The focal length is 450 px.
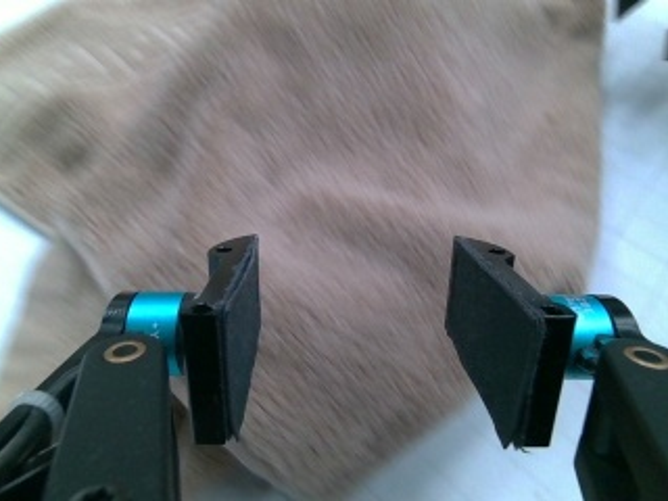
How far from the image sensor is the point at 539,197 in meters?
0.215

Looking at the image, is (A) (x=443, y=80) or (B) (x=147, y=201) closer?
(B) (x=147, y=201)

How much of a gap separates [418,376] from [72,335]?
127mm

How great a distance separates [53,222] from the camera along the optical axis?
7.41 inches

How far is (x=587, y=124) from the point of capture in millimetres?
245

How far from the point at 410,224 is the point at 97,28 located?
0.760ft

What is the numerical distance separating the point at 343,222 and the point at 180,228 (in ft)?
0.227

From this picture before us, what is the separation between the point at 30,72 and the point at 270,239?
180 mm

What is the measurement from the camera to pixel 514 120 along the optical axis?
0.239 metres

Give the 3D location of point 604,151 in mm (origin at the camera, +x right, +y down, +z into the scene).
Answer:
(141, -52, 242)

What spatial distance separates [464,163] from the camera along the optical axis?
21.8 centimetres

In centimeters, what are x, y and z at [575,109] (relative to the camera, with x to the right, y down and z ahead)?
(13.0, -7.6, 25.0)

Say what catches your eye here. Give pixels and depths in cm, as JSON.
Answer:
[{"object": "towel", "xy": [339, 134], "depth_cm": 22.0}]

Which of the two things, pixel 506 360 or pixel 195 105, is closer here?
pixel 506 360

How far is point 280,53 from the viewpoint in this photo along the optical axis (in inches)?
9.15

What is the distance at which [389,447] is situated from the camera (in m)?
0.150

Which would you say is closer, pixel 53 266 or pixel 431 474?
pixel 431 474

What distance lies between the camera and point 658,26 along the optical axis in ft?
1.048
